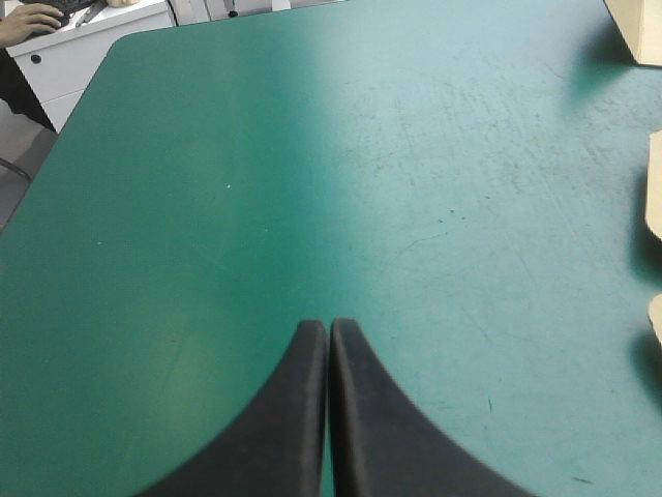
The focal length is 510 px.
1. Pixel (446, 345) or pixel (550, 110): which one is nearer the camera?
pixel (446, 345)
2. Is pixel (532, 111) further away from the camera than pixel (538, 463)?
Yes
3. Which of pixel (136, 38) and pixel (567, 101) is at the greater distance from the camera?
pixel (136, 38)
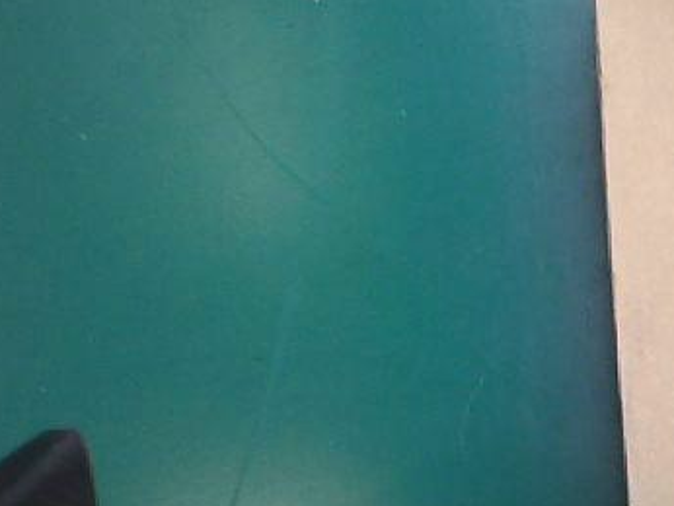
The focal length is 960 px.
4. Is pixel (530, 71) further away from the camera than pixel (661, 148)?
Yes
